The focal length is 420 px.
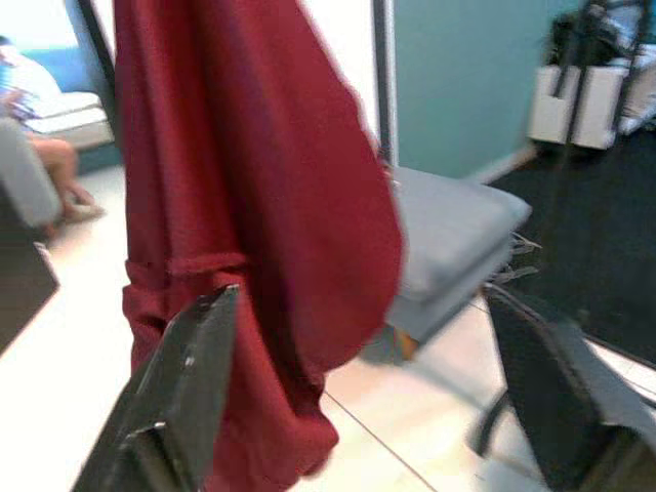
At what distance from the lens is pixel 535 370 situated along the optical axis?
0.084 m

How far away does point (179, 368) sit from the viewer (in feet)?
0.245

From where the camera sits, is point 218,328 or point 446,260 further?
point 446,260

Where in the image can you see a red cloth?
(241, 205)

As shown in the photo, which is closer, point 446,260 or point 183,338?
point 183,338

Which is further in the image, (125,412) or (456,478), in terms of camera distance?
(456,478)

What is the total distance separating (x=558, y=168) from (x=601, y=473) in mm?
724

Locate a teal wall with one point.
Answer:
(461, 83)

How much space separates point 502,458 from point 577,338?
97.6 centimetres

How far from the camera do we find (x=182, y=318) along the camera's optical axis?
0.295ft

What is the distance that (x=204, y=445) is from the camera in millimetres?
79

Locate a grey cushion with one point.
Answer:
(451, 231)

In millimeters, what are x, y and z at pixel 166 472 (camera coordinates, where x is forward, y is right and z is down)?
(70, -27, 39)

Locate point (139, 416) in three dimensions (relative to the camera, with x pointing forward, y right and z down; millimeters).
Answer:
(66, -30, 28)

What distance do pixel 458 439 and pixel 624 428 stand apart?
3.237ft

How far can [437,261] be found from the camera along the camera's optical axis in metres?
0.907

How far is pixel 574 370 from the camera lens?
0.239ft

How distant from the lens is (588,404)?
0.222ft

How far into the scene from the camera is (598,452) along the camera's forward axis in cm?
6.6
